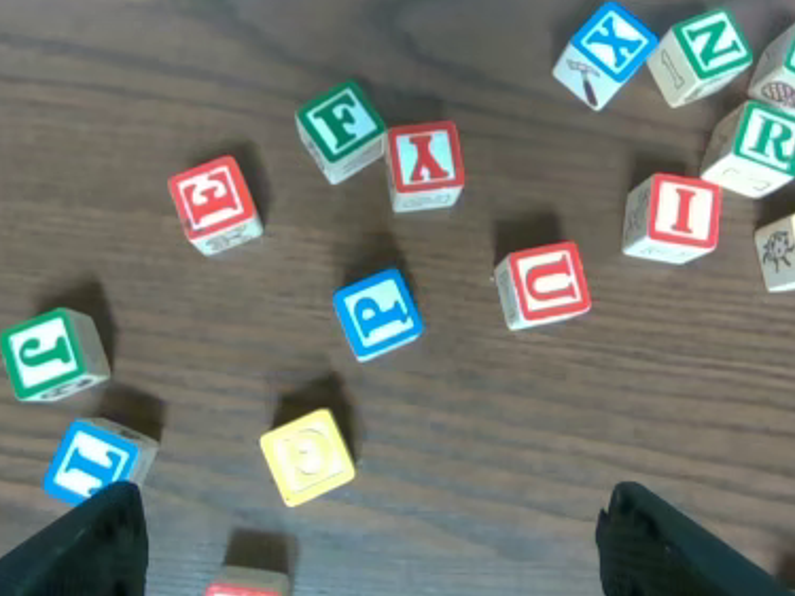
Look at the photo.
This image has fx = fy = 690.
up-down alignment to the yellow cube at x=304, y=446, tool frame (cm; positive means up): -10.9
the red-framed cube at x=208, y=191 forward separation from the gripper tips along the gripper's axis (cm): 20.8
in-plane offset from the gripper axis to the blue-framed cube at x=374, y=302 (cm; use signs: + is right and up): [0.3, -6.2]
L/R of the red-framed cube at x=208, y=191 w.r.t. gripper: left
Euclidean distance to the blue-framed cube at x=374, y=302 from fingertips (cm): 19.1
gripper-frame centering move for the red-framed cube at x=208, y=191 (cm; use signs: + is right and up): [-6.7, -2.3]
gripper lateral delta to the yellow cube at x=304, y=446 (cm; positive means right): -2.5
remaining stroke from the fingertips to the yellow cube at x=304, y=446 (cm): 14.7
